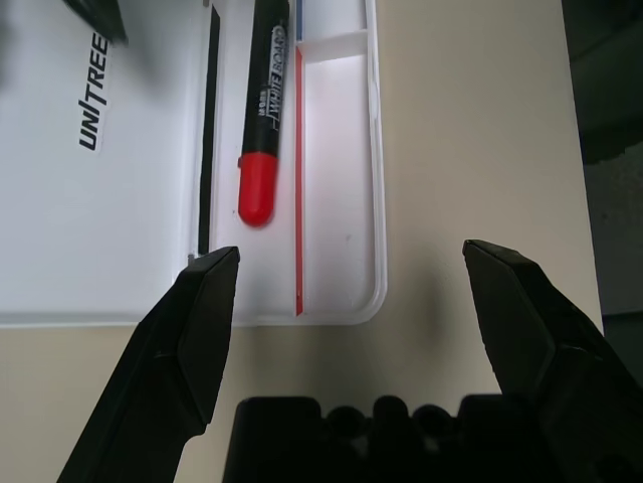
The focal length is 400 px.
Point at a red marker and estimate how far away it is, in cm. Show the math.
Location: (257, 161)
Endpoints: (246, 111), (280, 114)
Apparent size = sqrt((280 - 246)**2 + (114 - 111)**2) = 34 px
Physical size ~ 1.7 cm
Depth = focal length * physical size / apparent size = 400 * 1.7 / 34 = 20.0 cm
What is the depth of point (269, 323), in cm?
17.6
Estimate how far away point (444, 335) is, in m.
0.166
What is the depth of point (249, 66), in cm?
19.9
